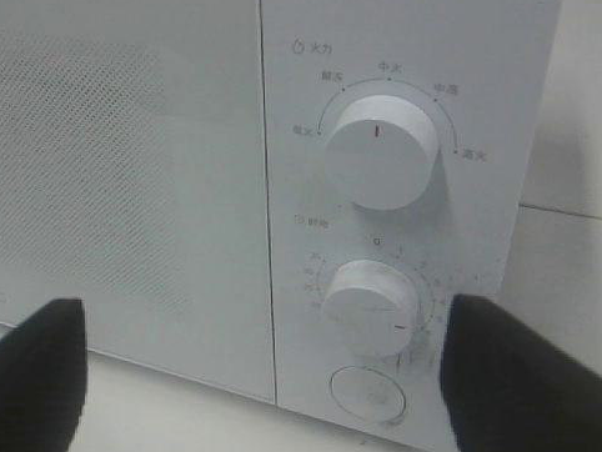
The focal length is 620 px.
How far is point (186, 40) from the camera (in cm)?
23.0
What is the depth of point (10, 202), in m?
0.32
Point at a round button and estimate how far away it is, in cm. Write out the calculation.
Location: (367, 393)
Opposite edges: (331, 380), (403, 409)
Apparent size = sqrt((403 - 331)**2 + (409 - 380)**2) = 78 px
Real size ~ 3.6 cm
Distance from the camera = focal length * real size / apparent size = 620 * 3.6 / 78 = 28.6 cm
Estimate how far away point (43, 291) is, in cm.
35.5
